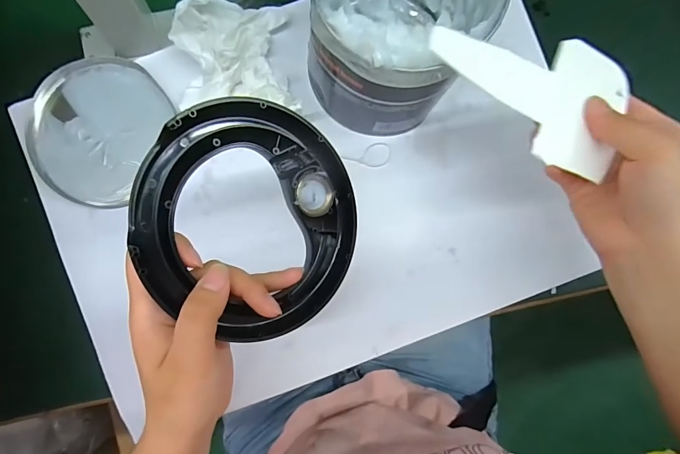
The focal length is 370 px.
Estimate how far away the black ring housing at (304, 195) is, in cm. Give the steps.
Edges: (241, 96), (241, 342)
True size ≈ 14.4 cm
Size in pixels = 342 − 96 = 246 px
Depth = focal length × true size / size in pixels = 370 × 14.4 / 246 = 21.7 cm
